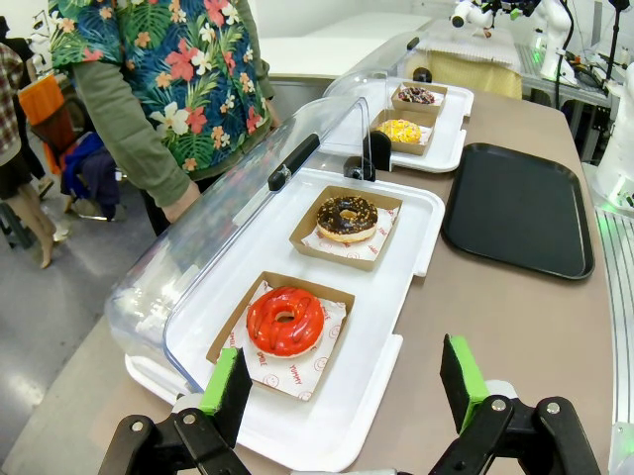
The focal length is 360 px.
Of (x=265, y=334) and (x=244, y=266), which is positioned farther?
(x=244, y=266)

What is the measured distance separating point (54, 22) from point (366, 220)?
0.638 m

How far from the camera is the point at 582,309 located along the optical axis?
0.408 m

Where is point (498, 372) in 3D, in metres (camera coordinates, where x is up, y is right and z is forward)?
(-0.155, 0.217, 0.372)

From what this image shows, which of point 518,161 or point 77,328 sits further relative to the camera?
point 77,328

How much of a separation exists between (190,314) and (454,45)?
1.725 m

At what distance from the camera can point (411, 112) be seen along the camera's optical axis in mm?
834

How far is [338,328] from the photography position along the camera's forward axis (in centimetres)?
42.8

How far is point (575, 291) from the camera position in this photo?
0.431 meters

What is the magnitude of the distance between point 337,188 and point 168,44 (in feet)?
1.378

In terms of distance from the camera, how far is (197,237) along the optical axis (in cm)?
32.8

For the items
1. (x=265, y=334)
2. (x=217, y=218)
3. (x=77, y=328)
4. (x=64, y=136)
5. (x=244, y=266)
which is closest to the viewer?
(x=217, y=218)

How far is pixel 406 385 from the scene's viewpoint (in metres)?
0.380

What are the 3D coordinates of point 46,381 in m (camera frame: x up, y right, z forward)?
(-0.663, -1.294, 1.272)

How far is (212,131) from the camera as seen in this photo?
0.707 m

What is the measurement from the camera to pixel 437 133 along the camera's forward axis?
766mm

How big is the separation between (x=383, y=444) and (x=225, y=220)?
28.2 centimetres

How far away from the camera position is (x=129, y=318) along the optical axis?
0.918ft

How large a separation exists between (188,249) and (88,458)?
132.6cm

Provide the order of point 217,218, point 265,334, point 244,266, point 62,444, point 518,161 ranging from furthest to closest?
point 62,444 → point 518,161 → point 244,266 → point 265,334 → point 217,218

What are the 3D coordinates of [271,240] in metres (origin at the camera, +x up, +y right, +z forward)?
(0.003, -0.070, 0.560)

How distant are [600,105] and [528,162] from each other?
1.193 m

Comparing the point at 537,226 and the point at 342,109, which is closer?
the point at 342,109
